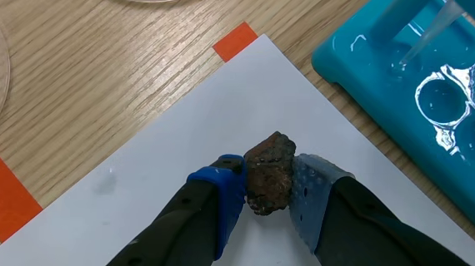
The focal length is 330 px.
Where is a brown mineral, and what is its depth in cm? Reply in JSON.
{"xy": [268, 174], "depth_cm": 13.3}
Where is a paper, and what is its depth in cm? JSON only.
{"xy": [128, 209], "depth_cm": 13.0}
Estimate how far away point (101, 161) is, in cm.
13.2
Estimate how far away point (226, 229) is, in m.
0.127
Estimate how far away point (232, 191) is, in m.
0.121
